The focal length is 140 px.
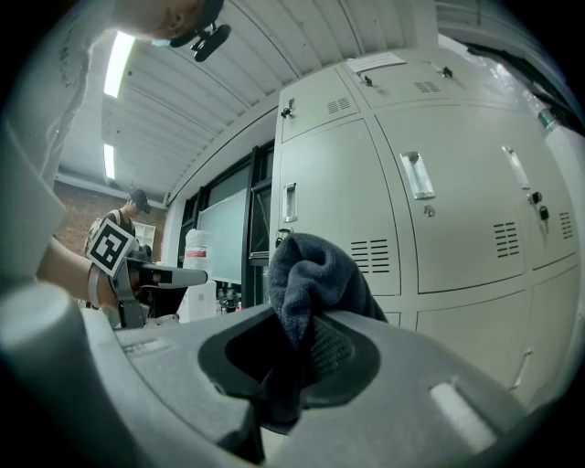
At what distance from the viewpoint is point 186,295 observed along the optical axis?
0.953m

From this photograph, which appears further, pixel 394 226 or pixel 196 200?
pixel 196 200

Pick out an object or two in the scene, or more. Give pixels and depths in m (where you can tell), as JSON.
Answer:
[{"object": "cloth", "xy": [311, 275], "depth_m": 0.089}, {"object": "locker doors", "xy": [439, 202]}]

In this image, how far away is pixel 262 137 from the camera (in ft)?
5.294

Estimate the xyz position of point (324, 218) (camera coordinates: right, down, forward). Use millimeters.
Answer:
(67, -32, 295)

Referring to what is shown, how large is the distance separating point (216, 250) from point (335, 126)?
2.177m

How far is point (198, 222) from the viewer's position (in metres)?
2.521

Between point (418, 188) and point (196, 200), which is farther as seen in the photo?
point (196, 200)

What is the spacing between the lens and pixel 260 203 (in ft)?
5.091

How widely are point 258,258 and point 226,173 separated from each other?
1813 mm

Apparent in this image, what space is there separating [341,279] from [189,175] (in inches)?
132.15

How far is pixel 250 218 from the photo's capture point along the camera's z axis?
150.4 centimetres

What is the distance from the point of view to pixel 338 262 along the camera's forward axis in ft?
0.304

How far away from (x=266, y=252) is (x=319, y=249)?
1.273 m

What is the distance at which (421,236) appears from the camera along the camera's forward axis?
0.189 m

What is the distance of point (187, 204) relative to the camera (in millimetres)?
3119

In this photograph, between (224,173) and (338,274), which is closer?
(338,274)

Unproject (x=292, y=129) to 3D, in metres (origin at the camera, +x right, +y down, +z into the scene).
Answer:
(-0.001, -0.356, 0.406)
